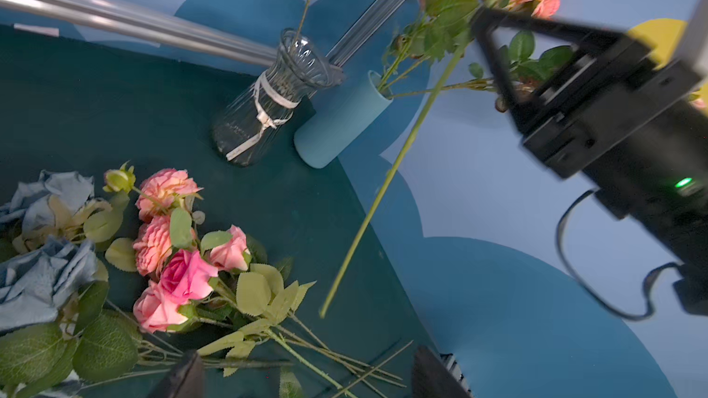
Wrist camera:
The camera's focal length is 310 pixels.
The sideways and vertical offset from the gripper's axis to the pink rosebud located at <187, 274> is 125 mm left and 149 mm down.
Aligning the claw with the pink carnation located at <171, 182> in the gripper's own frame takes 163 mm left and 93 mm down.
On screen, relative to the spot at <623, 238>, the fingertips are lower.
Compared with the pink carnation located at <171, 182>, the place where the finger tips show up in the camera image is lower.
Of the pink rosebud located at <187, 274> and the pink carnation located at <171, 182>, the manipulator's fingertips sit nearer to the pink rosebud.
